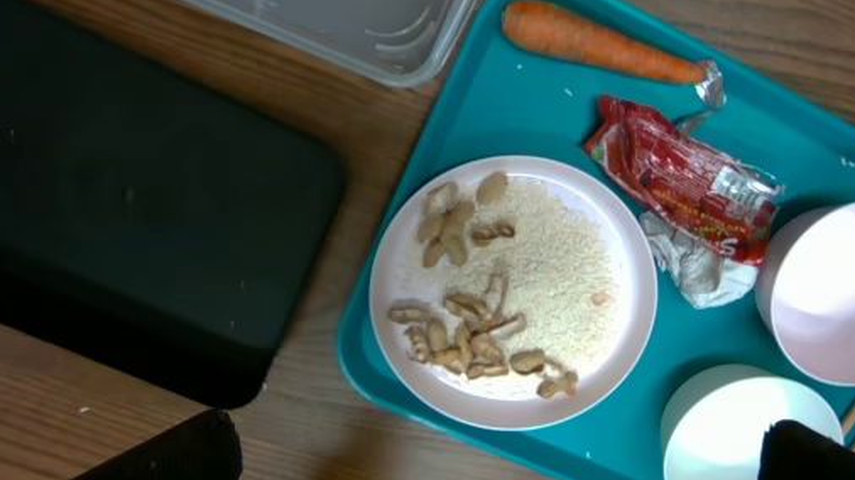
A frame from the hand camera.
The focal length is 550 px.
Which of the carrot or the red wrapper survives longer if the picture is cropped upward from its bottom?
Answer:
The carrot
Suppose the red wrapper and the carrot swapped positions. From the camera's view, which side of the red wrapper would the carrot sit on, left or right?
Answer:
Right
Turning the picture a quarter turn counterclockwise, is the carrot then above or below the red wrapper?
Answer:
Below
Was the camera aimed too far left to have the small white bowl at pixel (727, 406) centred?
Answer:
Yes
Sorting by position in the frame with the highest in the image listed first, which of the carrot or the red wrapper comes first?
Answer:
The carrot
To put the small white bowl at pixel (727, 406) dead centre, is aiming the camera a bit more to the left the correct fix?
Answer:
No
